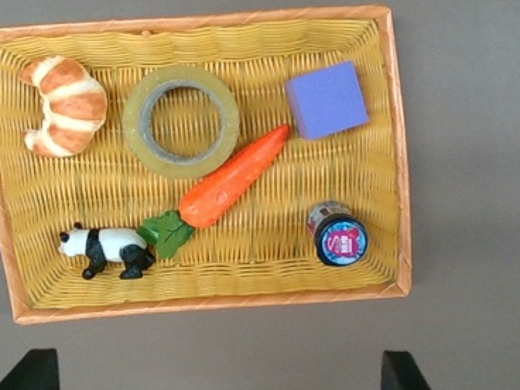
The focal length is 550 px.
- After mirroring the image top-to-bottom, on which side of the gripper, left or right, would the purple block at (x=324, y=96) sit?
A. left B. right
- B.
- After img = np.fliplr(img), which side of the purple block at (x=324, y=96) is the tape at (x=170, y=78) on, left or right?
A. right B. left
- A.
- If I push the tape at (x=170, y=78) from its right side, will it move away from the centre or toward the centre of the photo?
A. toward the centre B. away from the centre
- B.
